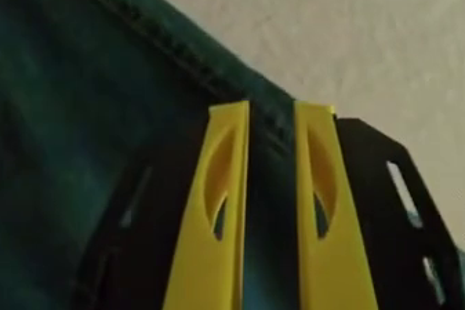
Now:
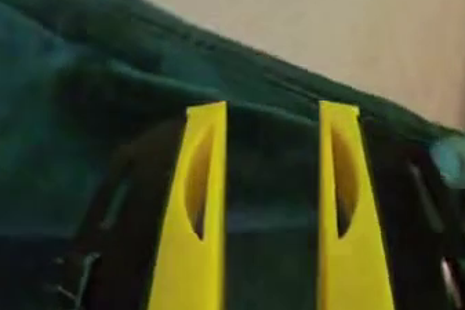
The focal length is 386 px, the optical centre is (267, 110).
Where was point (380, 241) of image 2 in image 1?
moved
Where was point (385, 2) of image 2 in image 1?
out of view
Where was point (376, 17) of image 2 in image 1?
out of view
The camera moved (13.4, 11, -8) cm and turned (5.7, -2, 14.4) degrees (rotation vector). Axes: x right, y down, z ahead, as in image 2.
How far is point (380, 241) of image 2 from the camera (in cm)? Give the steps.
Match in image 1: it moved, so can't triangulate
Depth ≈ 7.5 cm
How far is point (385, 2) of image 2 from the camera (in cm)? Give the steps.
Match in image 1: out of view, so can't triangulate
Depth ≈ 32.8 cm
